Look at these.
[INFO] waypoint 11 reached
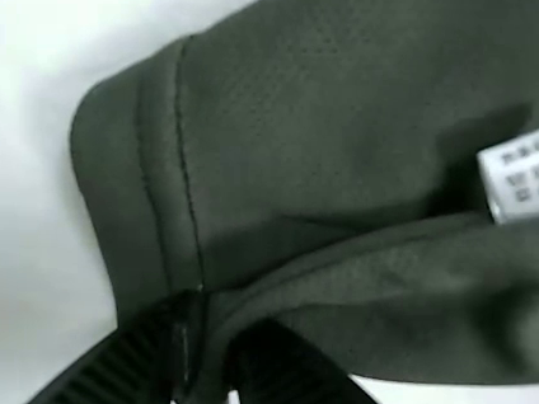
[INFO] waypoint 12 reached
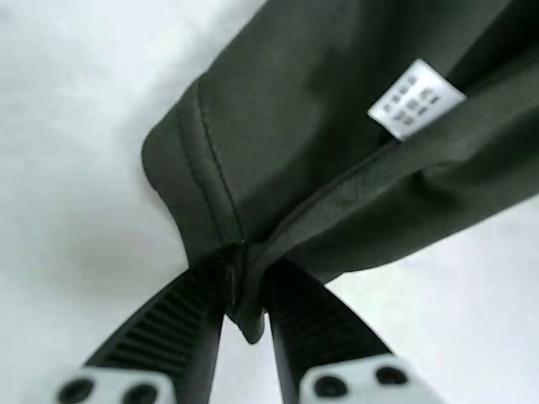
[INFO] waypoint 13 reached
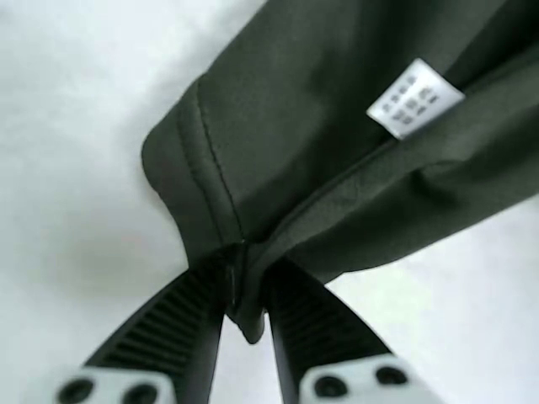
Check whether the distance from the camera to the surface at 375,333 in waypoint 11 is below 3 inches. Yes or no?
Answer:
no
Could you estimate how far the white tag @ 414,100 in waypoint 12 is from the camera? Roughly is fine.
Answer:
Looks like 4 inches.
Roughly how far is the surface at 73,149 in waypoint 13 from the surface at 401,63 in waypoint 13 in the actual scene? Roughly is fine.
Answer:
Just about 4 inches.
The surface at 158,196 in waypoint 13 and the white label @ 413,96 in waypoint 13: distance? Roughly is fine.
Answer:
It comes to 3 inches.
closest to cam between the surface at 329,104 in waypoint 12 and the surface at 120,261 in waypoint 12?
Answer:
The surface at 329,104 in waypoint 12, it seems.
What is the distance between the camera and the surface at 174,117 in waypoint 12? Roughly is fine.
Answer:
4 inches or so.
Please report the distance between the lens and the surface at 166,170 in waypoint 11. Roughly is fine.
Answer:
Close to 4 inches.
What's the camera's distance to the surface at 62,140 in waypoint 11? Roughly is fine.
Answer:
4 inches from the camera.
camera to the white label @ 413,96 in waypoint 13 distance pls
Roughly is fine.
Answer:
Maybe 4 inches.
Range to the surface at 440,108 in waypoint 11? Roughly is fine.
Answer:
That's 4 inches.
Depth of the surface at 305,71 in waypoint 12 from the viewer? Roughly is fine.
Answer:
It's about 4 inches away.
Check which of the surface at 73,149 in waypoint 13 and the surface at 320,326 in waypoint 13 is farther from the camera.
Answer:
It would be the surface at 73,149 in waypoint 13.
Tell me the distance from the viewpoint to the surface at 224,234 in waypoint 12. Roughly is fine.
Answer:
I'd say 5 inches.
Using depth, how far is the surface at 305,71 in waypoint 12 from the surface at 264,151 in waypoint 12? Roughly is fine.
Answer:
Somewhere around 1 inch.
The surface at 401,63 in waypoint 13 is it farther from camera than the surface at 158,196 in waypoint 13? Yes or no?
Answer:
no
